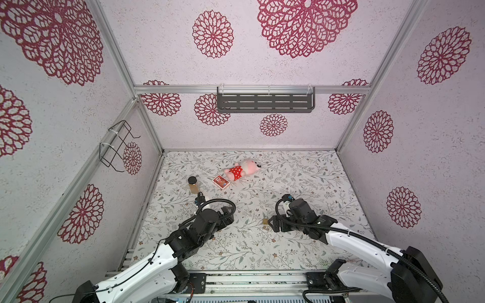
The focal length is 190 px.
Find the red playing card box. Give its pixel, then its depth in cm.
(220, 181), 105.5 cm
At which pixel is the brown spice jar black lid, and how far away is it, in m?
(194, 187), 0.980 m
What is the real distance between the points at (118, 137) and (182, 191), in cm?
40.4
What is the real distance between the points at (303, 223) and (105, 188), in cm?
79.4
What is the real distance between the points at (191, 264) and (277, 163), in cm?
71.9
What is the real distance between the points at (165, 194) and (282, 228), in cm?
65.6
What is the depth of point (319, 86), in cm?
94.6
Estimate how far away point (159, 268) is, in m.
0.50
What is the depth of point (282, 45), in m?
0.81
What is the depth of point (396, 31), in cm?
77.2
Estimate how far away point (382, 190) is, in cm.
90.9
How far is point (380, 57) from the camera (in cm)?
85.1
